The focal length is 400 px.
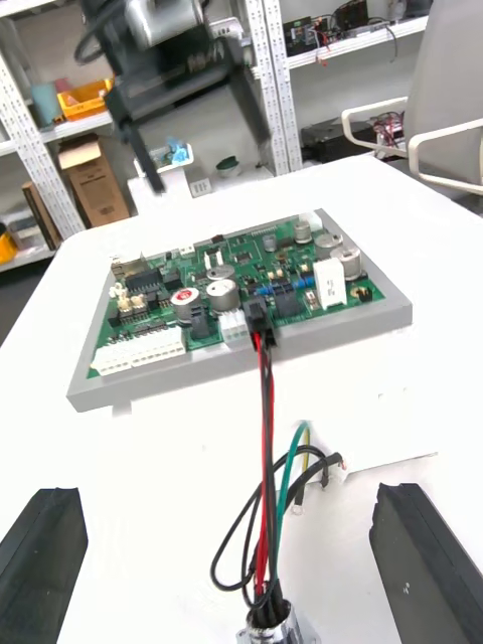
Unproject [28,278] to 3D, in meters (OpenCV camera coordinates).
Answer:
(-1.272, -0.257, 2.383)

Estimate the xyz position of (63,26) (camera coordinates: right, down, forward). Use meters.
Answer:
(-0.903, -1.526, 2.023)

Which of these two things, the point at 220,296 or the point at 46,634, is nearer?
the point at 46,634

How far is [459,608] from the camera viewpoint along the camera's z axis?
0.066 meters

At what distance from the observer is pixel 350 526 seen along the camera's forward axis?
272 millimetres

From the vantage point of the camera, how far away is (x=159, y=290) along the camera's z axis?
0.959 ft

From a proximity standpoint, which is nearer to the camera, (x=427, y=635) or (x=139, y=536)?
(x=427, y=635)

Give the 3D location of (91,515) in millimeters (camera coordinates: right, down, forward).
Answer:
(-121, 161, 322)

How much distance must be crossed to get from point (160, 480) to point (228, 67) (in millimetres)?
338

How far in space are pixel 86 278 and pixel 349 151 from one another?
2094 mm

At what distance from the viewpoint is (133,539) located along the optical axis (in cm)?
29.8

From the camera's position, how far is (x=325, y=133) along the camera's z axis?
2.398 meters

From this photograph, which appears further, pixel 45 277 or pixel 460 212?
pixel 45 277

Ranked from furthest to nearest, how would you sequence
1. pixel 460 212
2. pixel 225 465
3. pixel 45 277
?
pixel 45 277, pixel 460 212, pixel 225 465

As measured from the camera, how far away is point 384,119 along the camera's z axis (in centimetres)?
233.0

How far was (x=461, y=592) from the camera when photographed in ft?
0.228

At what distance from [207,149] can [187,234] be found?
203.4 cm

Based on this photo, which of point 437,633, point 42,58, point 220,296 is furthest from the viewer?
point 42,58

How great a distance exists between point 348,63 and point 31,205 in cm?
204.4

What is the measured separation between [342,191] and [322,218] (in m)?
0.492

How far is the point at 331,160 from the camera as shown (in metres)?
2.368

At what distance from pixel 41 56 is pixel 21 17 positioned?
0.559 feet

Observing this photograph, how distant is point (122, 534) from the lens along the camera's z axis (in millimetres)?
304
